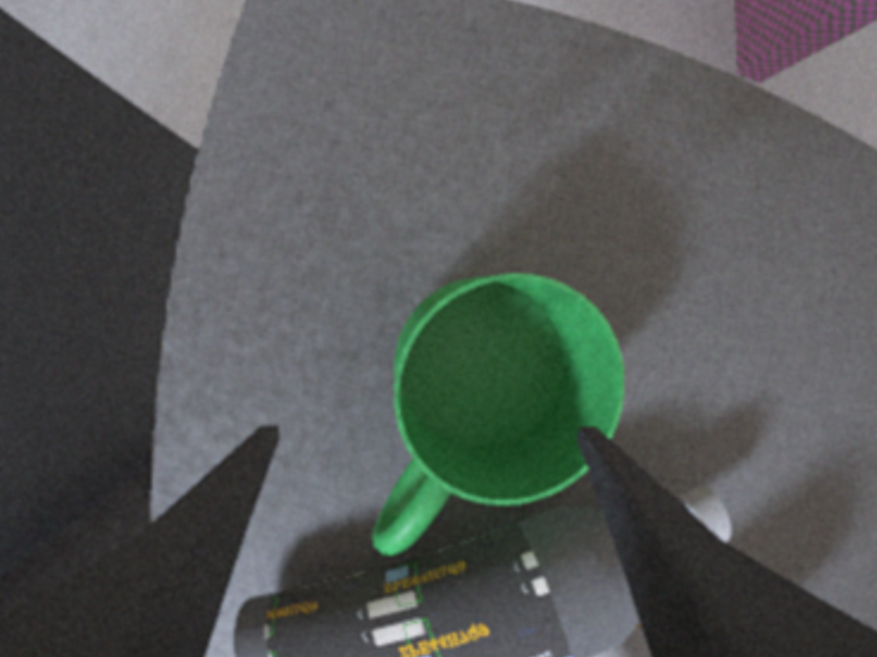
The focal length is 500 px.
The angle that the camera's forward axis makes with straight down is 7°.
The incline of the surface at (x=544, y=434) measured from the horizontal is 89°.
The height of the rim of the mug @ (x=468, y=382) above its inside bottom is 0.058m.
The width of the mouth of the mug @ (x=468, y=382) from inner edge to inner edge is 0.070m.
